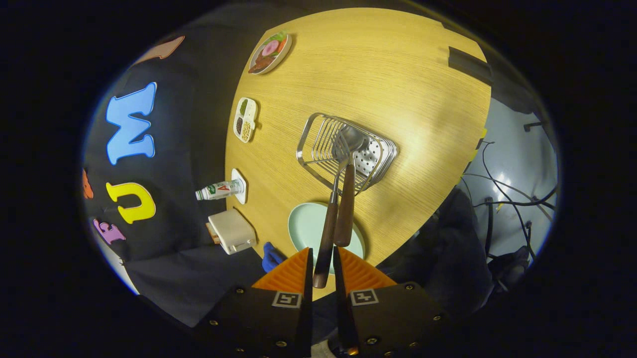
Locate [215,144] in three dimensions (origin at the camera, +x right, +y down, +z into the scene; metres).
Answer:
(-0.509, -0.224, 0.632)

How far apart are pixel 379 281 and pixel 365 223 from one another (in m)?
0.202

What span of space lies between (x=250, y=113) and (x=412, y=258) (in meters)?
0.842

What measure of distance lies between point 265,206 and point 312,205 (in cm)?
24.5

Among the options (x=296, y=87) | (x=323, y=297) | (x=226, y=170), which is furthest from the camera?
(x=226, y=170)

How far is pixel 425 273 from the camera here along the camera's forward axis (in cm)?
39.9

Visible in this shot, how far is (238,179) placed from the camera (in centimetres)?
59.2

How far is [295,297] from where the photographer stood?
0.064 m

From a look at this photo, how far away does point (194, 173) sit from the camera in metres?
0.616

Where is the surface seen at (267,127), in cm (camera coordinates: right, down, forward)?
(-16.2, -19.6, 43.4)

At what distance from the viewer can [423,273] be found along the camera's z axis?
1.325 ft

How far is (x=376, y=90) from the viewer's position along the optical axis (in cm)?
22.0

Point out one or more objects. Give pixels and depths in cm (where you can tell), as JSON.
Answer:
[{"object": "fork", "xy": [326, 233]}, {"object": "white box", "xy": [231, 231], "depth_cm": 54.1}, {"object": "wire cutlery holder", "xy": [318, 142]}, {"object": "pale green plate", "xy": [302, 223], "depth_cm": 37.3}, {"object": "small divided dish", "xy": [246, 120], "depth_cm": 49.4}, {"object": "bottle", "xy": [219, 190], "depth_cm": 51.6}]

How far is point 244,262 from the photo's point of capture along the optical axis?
83.2cm

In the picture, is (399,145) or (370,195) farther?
(370,195)

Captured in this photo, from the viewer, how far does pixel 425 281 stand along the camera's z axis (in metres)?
0.369

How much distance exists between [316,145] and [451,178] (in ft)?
0.850
